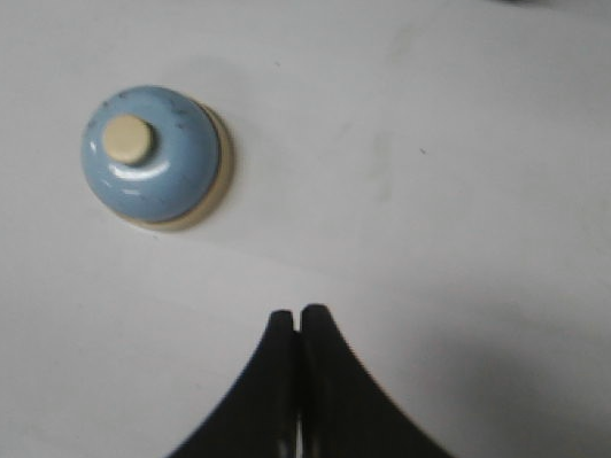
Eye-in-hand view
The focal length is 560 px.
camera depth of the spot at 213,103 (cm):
27.3
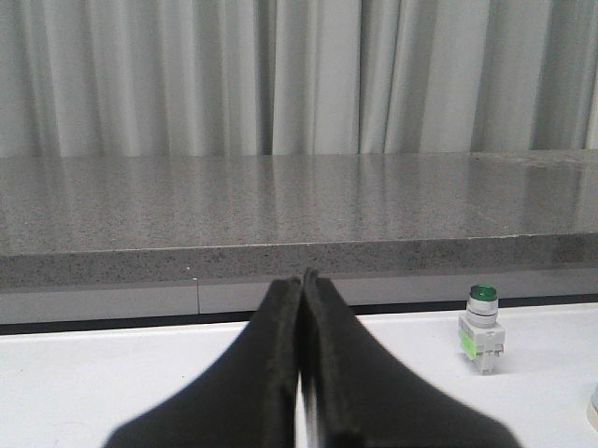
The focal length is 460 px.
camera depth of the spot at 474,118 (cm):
118.1
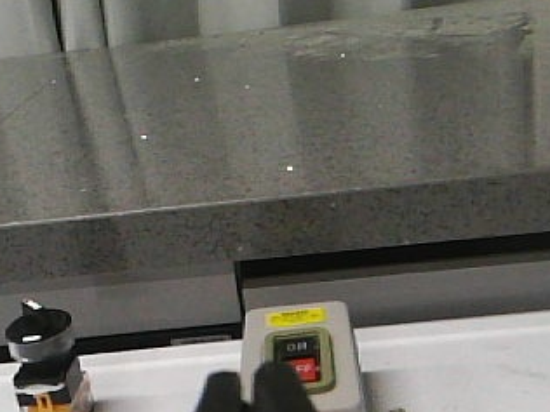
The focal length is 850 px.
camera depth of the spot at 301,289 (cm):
53.4
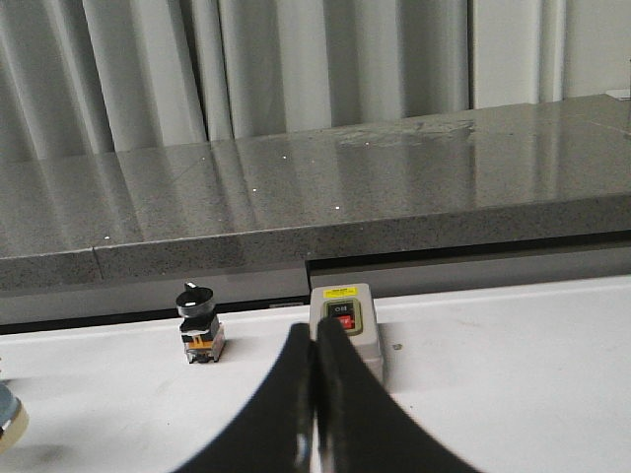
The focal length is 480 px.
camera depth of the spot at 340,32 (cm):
107.0
